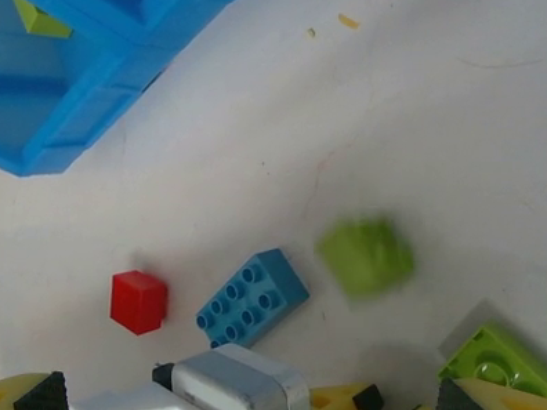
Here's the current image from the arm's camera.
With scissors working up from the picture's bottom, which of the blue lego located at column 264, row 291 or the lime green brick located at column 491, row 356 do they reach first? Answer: The lime green brick
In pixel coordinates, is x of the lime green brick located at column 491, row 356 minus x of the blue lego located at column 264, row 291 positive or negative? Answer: Positive
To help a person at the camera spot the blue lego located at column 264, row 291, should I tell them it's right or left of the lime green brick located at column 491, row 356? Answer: Left
